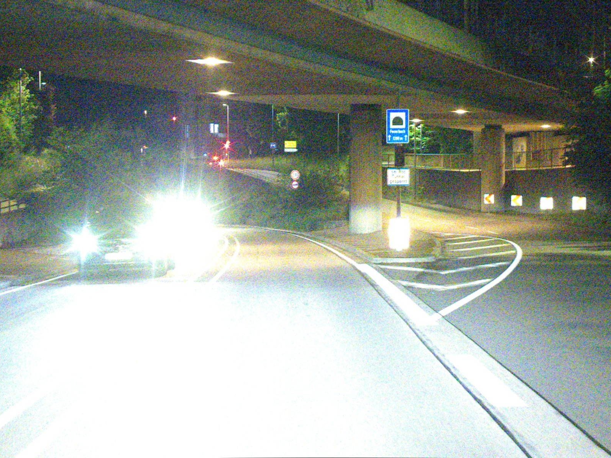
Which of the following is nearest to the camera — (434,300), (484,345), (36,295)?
(484,345)

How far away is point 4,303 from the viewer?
20548 mm

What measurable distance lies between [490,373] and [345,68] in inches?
1116

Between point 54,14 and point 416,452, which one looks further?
point 54,14

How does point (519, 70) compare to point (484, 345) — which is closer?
point (484, 345)

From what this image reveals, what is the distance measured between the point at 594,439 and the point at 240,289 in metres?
14.5

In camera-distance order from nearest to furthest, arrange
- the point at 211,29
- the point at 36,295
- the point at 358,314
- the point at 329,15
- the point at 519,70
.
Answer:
1. the point at 358,314
2. the point at 36,295
3. the point at 211,29
4. the point at 329,15
5. the point at 519,70

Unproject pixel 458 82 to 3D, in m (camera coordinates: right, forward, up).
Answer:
(5.92, 50.68, 5.66)

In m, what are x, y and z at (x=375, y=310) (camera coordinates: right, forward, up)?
(0.95, 17.75, -1.10)

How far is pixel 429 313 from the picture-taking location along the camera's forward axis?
56.0 ft

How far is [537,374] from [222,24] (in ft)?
67.3

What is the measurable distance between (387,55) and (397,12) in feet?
16.2

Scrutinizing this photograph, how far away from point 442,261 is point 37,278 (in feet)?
31.0

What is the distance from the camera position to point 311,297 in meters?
20.2

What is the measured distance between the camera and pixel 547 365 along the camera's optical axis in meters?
11.8

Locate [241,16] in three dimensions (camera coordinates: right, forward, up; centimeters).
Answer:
(-152, 3124, 504)

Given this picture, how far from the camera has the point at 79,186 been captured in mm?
44305

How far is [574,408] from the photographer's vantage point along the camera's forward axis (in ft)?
31.1

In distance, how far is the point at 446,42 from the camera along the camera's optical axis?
41.8m

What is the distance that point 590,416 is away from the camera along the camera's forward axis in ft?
30.2

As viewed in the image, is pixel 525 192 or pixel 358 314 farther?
pixel 525 192

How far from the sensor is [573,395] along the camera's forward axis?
10.1 meters

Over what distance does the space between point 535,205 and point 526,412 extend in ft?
203
